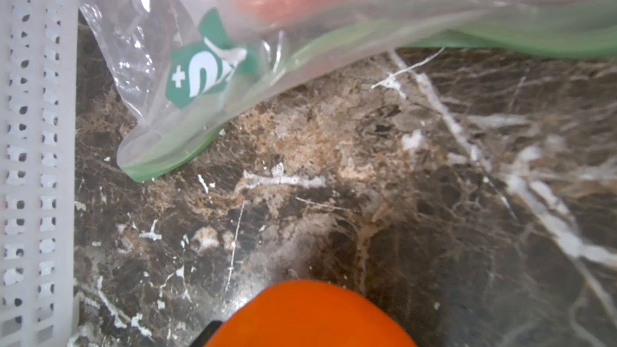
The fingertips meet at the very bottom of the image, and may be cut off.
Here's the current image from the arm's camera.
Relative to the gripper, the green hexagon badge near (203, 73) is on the left.
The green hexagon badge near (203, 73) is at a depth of 12 cm.
